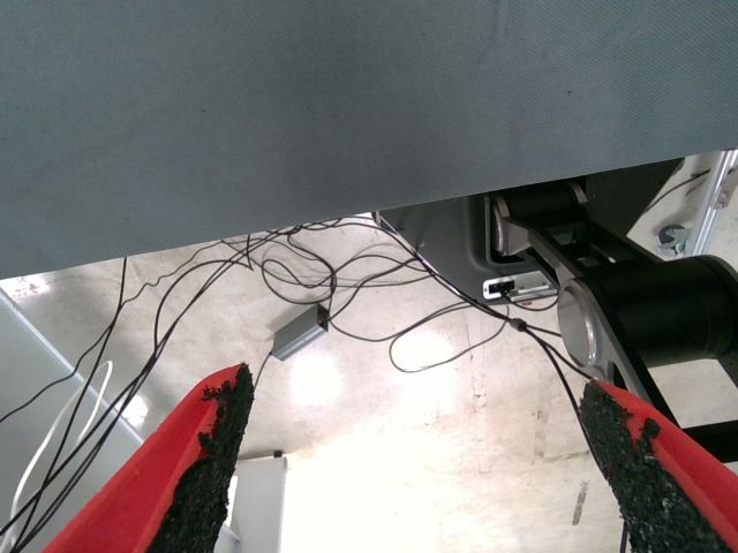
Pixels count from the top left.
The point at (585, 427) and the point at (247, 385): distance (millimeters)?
Approx. 72 millimeters

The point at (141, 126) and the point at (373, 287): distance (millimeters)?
Approx. 1234 millimeters

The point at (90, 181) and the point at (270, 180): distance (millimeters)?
Approx. 81 millimeters

